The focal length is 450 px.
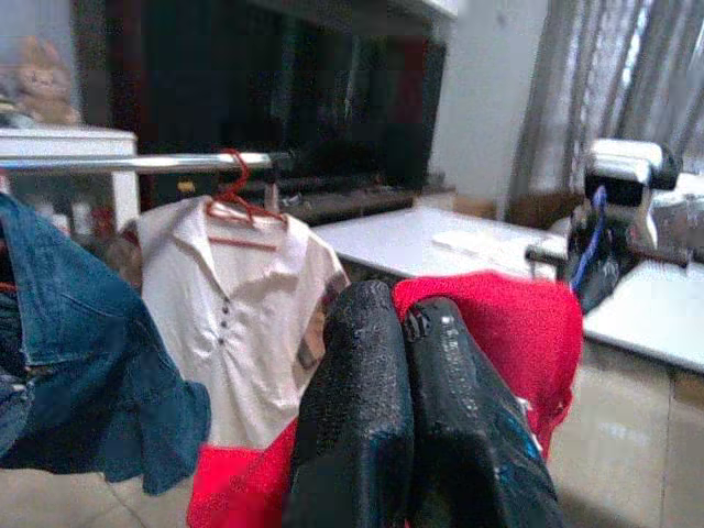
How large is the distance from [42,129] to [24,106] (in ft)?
0.735

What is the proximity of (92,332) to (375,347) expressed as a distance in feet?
1.690

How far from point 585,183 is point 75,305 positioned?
19.69 inches

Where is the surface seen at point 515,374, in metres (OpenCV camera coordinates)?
(0.038, 0.027, 0.107)

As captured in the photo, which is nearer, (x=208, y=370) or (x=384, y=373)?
(x=384, y=373)

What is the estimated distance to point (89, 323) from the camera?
1.580 feet

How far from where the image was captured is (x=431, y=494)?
61mm

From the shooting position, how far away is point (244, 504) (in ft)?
0.266

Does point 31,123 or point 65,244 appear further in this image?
point 31,123

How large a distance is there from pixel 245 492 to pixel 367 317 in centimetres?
4.1

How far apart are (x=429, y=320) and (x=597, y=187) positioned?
0.323m

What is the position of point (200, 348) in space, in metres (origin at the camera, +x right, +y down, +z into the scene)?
(-0.260, 0.143, 0.746)

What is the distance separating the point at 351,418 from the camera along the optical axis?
58mm

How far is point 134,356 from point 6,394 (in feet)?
0.431

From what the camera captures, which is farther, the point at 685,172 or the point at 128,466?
the point at 128,466

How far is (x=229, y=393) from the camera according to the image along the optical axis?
78.3cm

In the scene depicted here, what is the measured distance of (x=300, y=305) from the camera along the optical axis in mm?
800

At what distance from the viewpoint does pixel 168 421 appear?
1.923 ft

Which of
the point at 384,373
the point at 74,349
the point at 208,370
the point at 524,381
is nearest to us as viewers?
the point at 384,373

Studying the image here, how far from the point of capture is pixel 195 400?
0.608 m

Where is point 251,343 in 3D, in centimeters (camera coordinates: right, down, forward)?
(-18.4, 14.3, 78.5)

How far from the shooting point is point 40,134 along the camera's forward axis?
1027mm

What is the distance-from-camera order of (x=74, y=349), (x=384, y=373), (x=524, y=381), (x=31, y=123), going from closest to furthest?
(x=384, y=373)
(x=524, y=381)
(x=74, y=349)
(x=31, y=123)
